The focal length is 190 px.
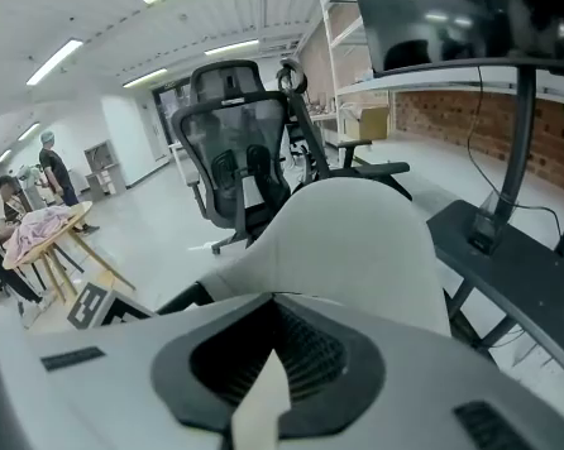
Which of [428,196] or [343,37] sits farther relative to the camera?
[343,37]

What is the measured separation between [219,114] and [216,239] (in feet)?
3.736

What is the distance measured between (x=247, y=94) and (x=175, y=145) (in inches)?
102.47

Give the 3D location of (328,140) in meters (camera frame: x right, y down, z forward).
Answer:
(0.975, -1.746, 3.697)

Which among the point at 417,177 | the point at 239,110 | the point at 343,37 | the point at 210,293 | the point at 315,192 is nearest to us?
the point at 315,192

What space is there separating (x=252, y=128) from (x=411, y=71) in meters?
0.655

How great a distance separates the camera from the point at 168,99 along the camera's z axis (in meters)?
3.933

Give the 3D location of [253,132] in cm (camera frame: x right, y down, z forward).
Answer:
(-13.1, -42.5, 80.8)

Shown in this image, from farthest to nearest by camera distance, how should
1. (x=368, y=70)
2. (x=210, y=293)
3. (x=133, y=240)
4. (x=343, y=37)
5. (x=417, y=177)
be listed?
(x=133, y=240)
(x=368, y=70)
(x=343, y=37)
(x=417, y=177)
(x=210, y=293)

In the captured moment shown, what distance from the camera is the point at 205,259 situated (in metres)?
1.424

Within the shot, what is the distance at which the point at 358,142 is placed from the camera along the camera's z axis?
115.3 cm

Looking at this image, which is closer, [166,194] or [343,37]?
[343,37]

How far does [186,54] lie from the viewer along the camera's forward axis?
278.7cm

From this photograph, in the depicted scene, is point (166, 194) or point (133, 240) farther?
point (166, 194)

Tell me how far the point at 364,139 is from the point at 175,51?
14.211ft

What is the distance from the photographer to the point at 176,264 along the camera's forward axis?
142.6cm

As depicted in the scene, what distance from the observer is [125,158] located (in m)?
3.419

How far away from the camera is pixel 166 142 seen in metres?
4.638

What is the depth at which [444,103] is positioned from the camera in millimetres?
969

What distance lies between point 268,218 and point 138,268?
4.352ft

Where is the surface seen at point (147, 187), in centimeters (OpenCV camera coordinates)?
(-273.0, -70.3, 334.6)

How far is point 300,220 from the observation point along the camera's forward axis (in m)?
0.366

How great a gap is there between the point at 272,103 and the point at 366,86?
2.319ft
